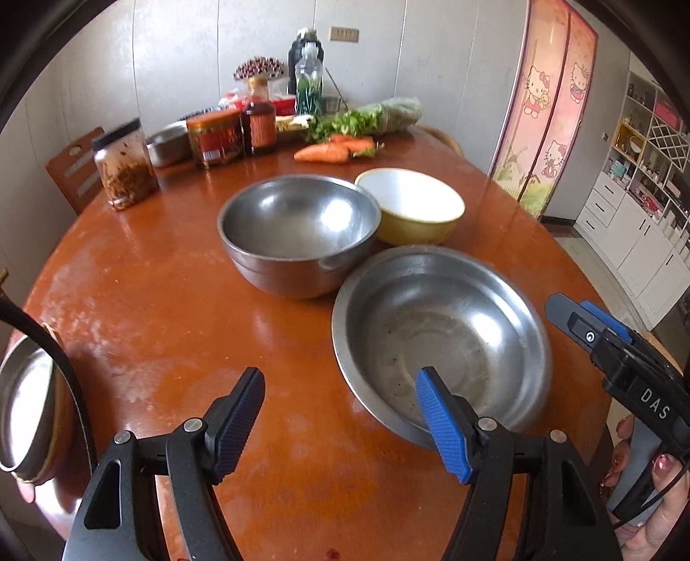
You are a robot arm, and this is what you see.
- Locate a deeper steel bowl and estimate the distance from the camera (inches). Not visible? Then just say unknown.
- x=298, y=229, 8.5 inches
- Find the brown table and give the pixel. Not visible? Then just say unknown.
- x=173, y=302
- Am I right that the point at x=454, y=464 is closer to the camera than the point at x=398, y=456, or not?
- yep
- Say whether the wide shallow steel bowl is located less than 10 inches from the camera that shot this. Not visible? Then just say unknown.
- yep
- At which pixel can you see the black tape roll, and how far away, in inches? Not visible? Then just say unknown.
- unknown
